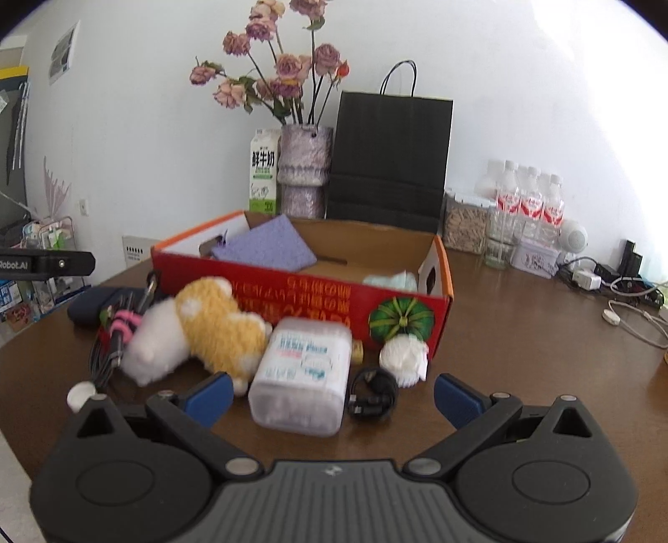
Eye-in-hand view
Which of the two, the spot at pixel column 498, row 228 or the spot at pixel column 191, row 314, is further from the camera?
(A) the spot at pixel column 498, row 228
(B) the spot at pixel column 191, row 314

A

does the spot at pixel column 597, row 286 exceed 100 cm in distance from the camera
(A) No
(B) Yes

A

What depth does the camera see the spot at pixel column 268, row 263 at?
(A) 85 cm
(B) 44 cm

B

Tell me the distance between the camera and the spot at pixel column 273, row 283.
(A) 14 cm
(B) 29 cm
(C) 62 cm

B

